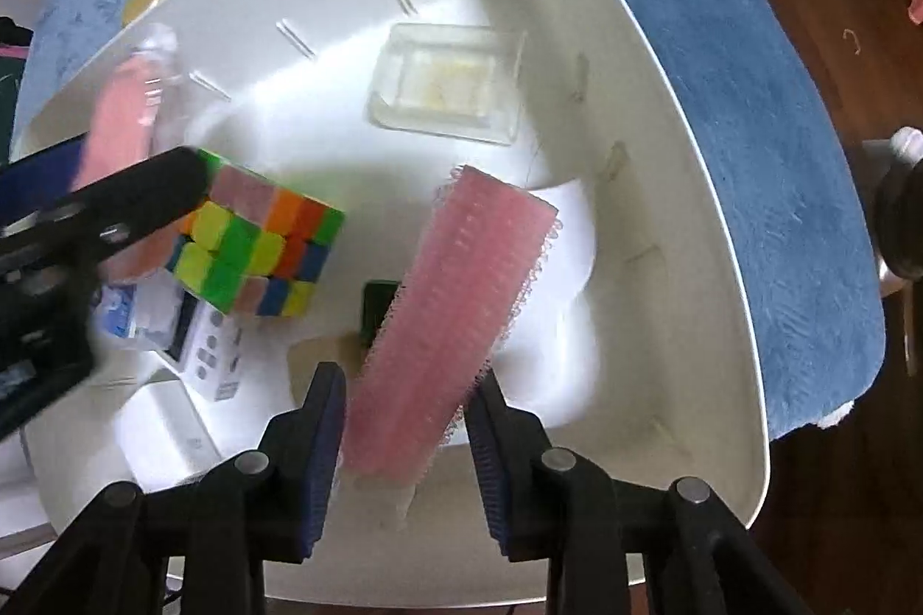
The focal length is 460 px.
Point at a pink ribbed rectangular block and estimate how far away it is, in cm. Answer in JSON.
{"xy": [484, 240], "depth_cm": 9.0}
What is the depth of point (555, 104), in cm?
17.6
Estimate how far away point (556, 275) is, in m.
0.151
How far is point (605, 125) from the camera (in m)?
0.149
